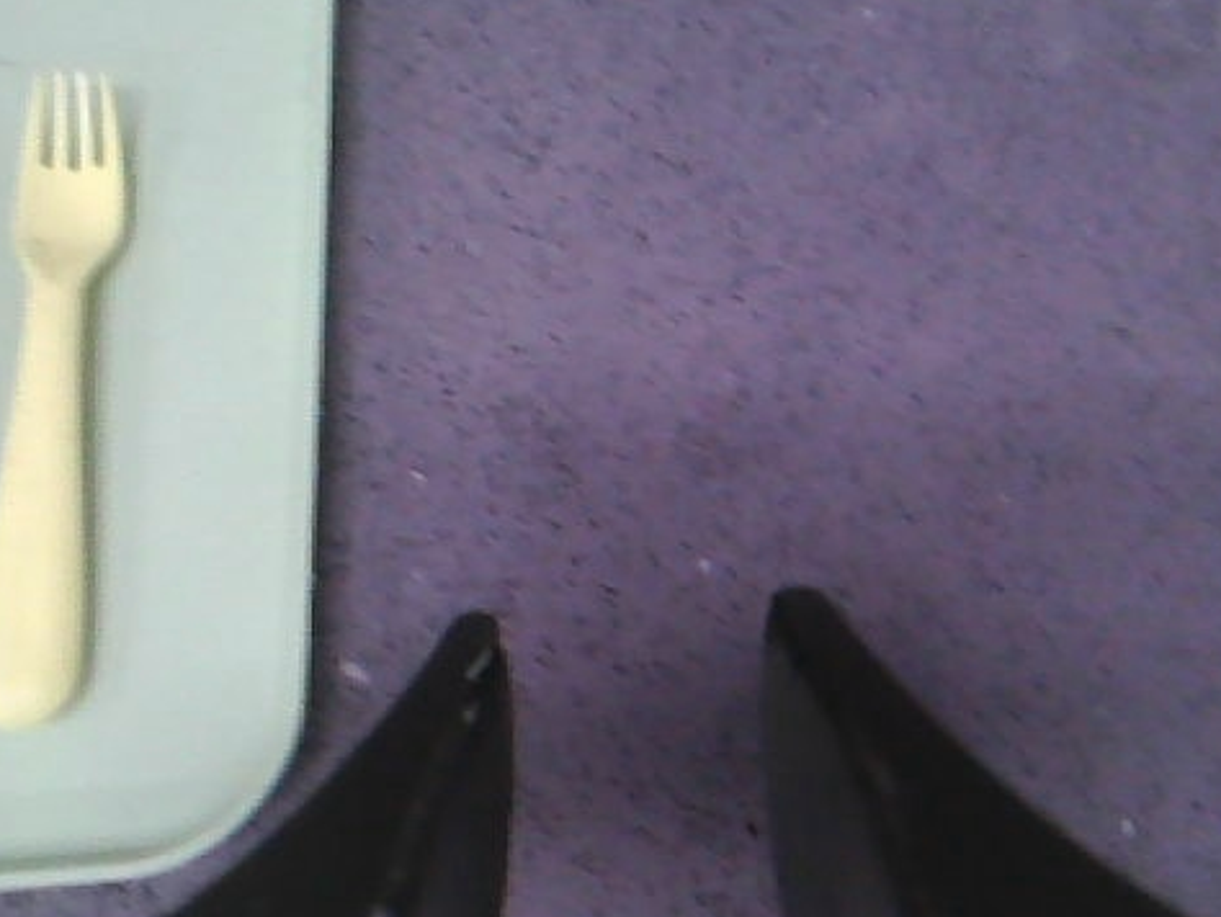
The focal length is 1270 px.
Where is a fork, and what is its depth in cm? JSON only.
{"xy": [70, 189], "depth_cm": 31.9}
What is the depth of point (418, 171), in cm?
34.4
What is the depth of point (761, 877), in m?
0.29
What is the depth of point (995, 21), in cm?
40.1
